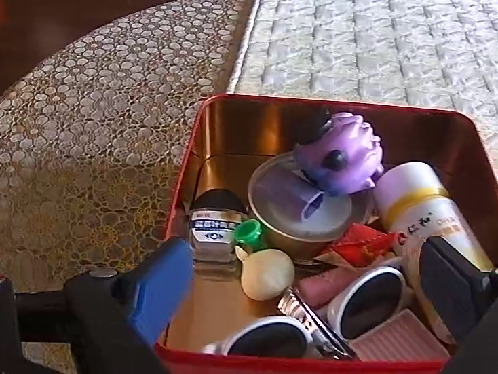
Q: Seen from the wrist camera, is moving the purple spiky toy toward the tray at x=238, y=133 a move to the right or to the left?
A: Left.
Q: Is the purple spiky toy narrow enough to fit between gripper fingers that open to 10 cm?
A: Yep.
